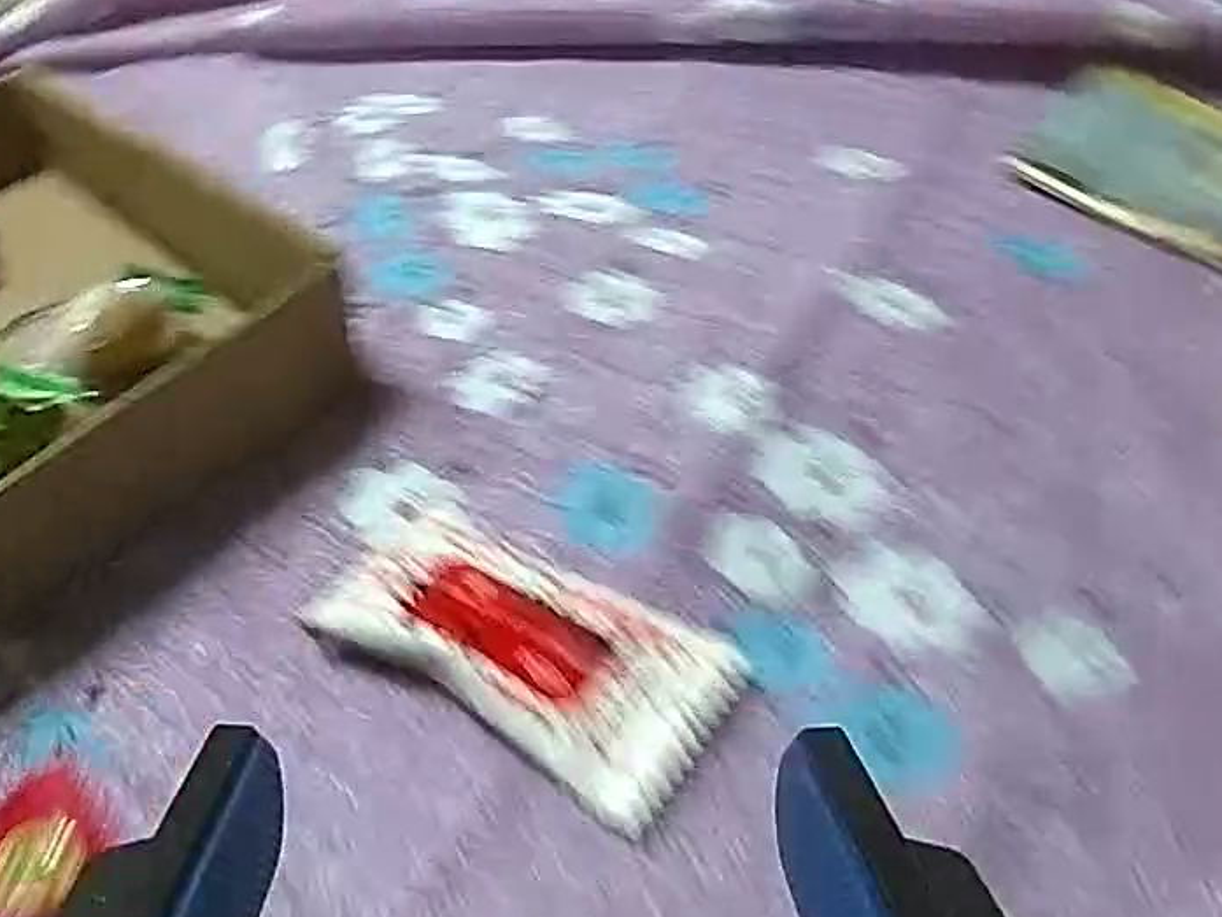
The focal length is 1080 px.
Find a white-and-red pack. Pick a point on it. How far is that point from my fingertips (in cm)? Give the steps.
Where the fingertips would meet: pixel (536, 765), depth: about 12.9 cm
White-and-red pack: pixel (612, 693), depth: about 18.0 cm
Forward = object depth - fingertip depth = 18.0 - 12.9 = 5.1 cm
Right of the fingertips: about 1.3 cm
Down from the fingertips: about 0.2 cm
Total distance = sqrt(forward^2 + right^2 + down^2) = sqrt(5.1^2 + 1.3^2 + 0.2^2) = 5.3 cm
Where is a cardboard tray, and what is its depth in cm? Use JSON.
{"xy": [78, 202], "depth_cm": 32.9}
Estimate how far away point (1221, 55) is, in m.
0.326
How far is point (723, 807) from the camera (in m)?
0.171
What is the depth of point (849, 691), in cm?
18.5
